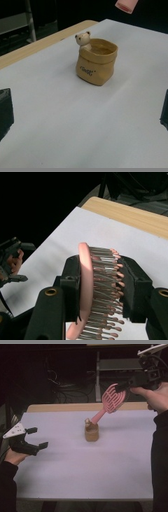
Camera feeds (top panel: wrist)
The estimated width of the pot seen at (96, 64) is 7.5 centimeters.
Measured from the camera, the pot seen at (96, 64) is 29.8 centimeters away.
